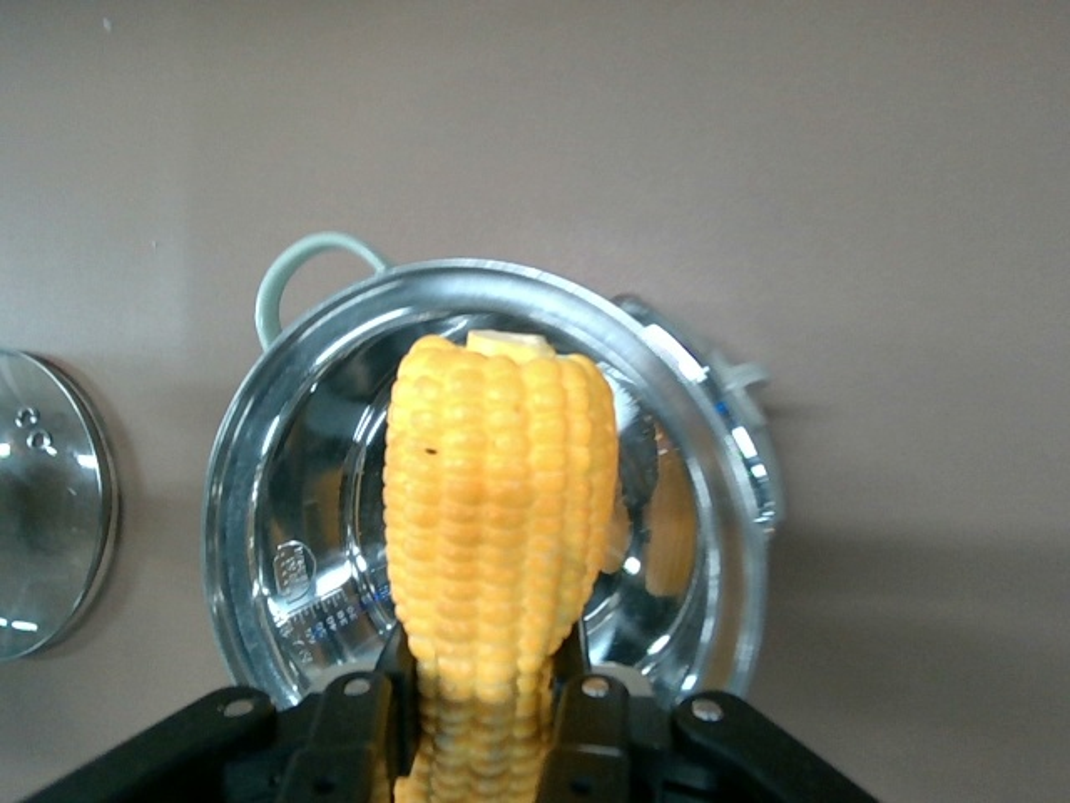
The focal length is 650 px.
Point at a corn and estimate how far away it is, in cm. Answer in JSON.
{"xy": [499, 480], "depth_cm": 12.0}
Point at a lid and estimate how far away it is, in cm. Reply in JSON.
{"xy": [57, 485], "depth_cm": 47.8}
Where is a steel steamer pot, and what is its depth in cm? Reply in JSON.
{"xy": [295, 561], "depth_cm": 31.1}
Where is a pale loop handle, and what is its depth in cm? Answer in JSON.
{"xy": [310, 246], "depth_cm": 28.9}
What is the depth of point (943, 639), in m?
0.33
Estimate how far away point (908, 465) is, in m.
0.33
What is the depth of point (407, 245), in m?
0.41
